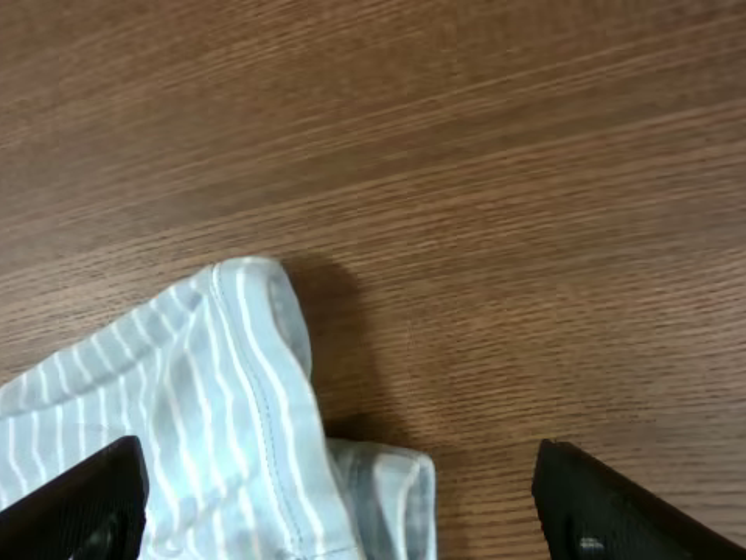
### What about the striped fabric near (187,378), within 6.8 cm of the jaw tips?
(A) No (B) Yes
A

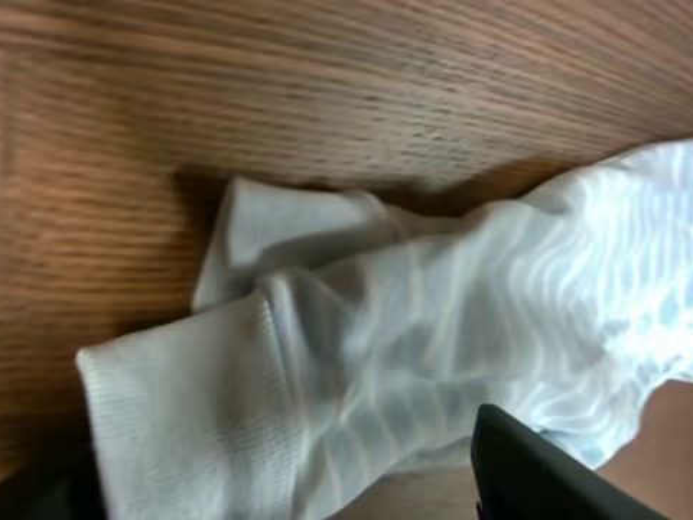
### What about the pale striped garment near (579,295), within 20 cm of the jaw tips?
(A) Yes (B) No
A

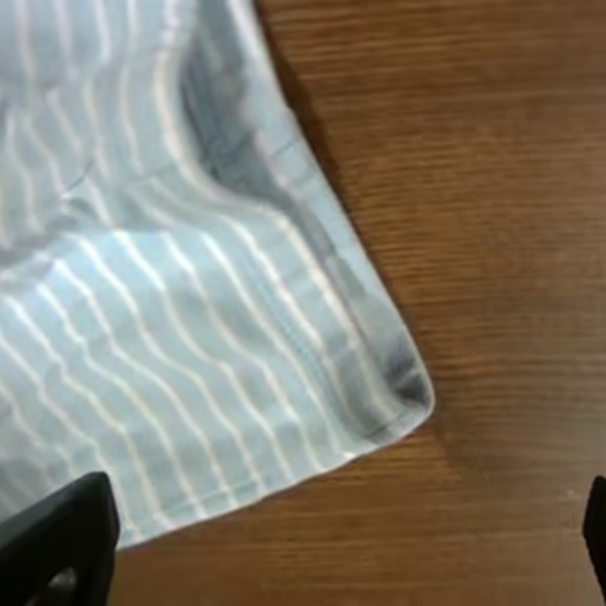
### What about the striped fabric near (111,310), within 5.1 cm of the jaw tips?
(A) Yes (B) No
B

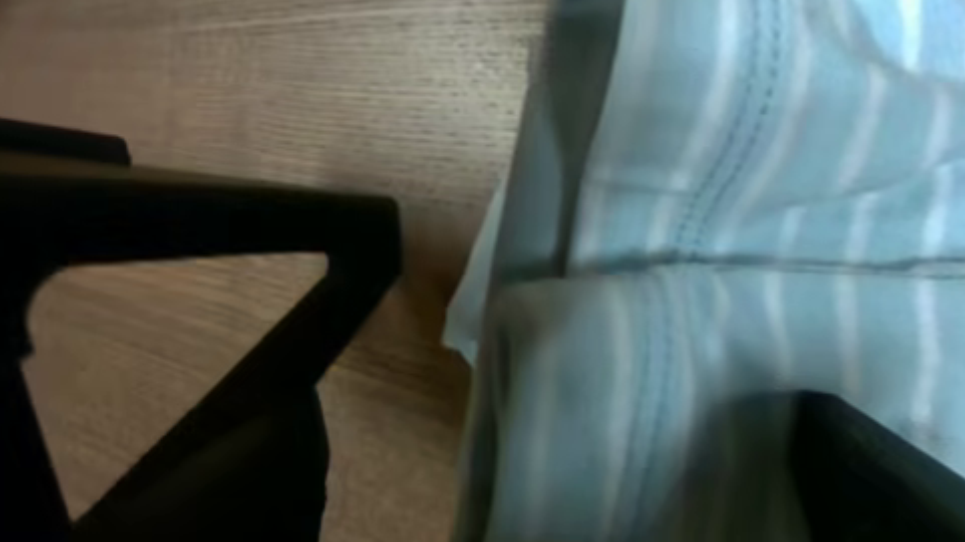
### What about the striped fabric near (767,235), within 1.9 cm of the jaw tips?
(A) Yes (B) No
B

